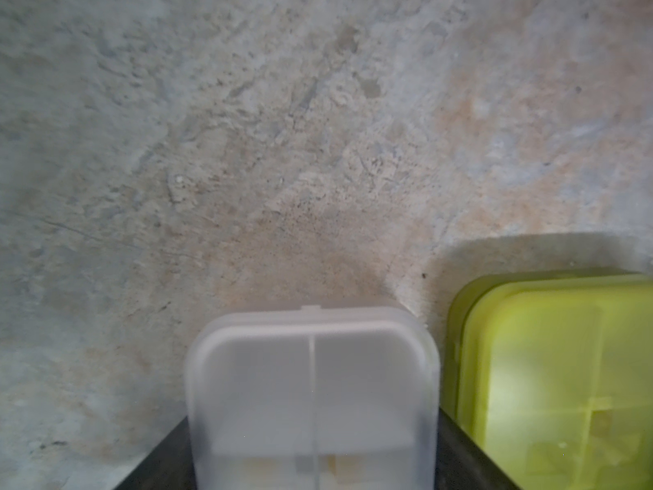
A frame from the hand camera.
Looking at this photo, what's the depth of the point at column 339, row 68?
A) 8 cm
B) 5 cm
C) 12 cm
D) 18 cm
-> A
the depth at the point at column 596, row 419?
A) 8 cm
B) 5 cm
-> A
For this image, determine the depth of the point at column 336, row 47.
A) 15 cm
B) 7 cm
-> B
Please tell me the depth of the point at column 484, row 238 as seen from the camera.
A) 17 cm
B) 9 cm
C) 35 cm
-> B
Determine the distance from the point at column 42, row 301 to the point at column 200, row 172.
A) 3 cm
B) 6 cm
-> B
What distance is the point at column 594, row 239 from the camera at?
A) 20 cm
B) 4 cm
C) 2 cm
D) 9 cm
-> D
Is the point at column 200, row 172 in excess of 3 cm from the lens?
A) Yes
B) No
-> A
